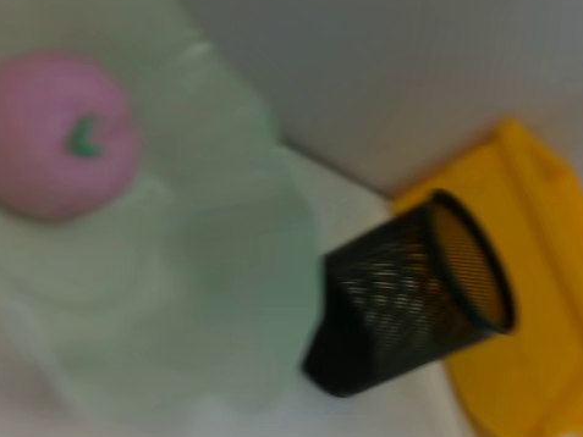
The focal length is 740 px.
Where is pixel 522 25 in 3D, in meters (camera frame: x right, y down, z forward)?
(0.139, -0.116, 0.448)

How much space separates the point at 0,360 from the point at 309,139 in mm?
292

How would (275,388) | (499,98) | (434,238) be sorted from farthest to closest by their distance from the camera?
(499,98)
(434,238)
(275,388)

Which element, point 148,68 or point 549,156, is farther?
point 549,156

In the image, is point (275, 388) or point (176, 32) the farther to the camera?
point (176, 32)

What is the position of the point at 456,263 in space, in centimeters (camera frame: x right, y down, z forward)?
(9.4, 2.5, 42.0)

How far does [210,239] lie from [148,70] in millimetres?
86

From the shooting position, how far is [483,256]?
16.34 inches

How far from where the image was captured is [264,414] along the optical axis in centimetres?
35.8

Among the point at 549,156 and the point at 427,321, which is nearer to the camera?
the point at 427,321

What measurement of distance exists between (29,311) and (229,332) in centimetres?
7.7

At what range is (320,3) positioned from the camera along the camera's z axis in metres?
0.40

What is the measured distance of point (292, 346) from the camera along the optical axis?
11.72 inches

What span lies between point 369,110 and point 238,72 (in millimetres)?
105

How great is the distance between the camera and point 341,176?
550 millimetres

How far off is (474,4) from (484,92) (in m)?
0.09

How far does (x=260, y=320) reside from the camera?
12.34 inches

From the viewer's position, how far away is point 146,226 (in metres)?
0.35

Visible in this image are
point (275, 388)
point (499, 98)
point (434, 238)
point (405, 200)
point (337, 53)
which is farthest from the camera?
point (405, 200)

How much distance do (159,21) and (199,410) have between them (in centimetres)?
18.1

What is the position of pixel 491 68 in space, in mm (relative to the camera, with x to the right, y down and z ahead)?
(129, -97, 481)

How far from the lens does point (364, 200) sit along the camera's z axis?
1.847ft

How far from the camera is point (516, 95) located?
20.28 inches
